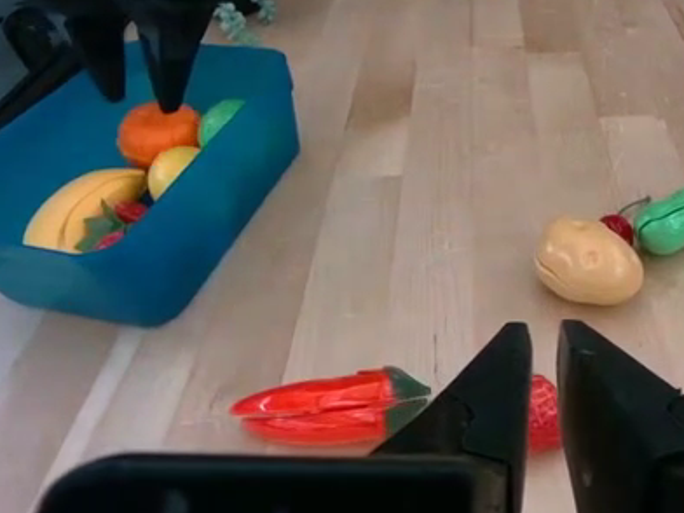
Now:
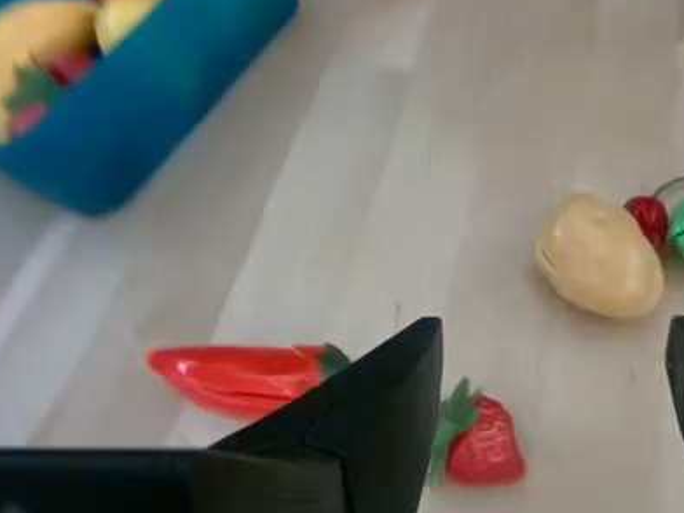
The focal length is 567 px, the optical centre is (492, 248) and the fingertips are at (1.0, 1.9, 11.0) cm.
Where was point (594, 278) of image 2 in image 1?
[588, 269]
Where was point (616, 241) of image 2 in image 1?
[599, 242]
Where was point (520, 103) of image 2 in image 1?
[492, 177]
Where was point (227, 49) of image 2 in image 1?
[253, 182]
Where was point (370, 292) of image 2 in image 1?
[409, 322]
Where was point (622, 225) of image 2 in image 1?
[599, 229]
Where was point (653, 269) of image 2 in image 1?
[632, 259]
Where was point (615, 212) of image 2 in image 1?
[590, 221]
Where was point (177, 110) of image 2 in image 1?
[220, 230]
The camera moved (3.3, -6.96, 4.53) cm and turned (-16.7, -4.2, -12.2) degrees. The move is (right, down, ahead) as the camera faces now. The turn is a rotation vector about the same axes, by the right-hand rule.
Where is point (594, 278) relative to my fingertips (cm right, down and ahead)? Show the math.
In image 1: (588, 269)
Lens distortion: small
Without the rotation = (588, 269) rotated by (16.7, 4.2, 12.2) degrees = (646, 127)
Disparity in y = 127 - 278 = -151 px
Pixels from centre = 127 - 248 = -121 px
Depth = (focal length * move down - pixels from centre * move ahead) / disparity = (567 * (-6.96) - (-121) * 4.53) / (-151) = (-3946.32 - (-548.13)) / (-151) = -3398.19 / (-151) = 22.5 cm
Right of the camera = (x - centre x) * depth / focal length = (594 - 492) * 22.5 / 567 = 4.0 cm
Down from the camera = (y - centre y) * depth / focal length = (278 - 248) * 22.5 / 567 = 1.2 cm
From the fingertips = (right, down, depth) - fingertips = (4.0, 1.2, 22.5) - (1.0, 1.9, 11.0) = (3.0, -0.7, 11.5) cm
Would closing now pinch that exact spot? no
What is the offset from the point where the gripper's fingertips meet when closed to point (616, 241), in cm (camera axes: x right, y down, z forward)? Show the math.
In image 1: (599, 242)
Lens distortion: small
Without the rotation = (599, 242) rotated by (16.7, 4.2, 12.2) degrees = (665, 100)
Disparity in y = 100 - 241 = -141 px
Pixels from centre = 100 - 248 = -148 px
Depth = (focal length * move down - pixels from centre * move ahead) / disparity = (567 * (-6.96) - (-148) * 4.53) / (-141) = (-3946.32 - (-670.44)) / (-141) = -3275.88 / (-141) = 23.2 cm
Right of the camera = (x - centre x) * depth / focal length = (616 - 492) * 23.2 / 567 = 5.1 cm
Down from the camera = (y - centre y) * depth / focal length = (241 - 248) * 23.2 / 567 = -0.3 cm
From the fingertips = (right, down, depth) - fingertips = (5.1, -0.3, 23.2) - (1.0, 1.9, 11.0) = (4.1, -2.2, 12.2) cm
Would closing now pinch that exact spot? no
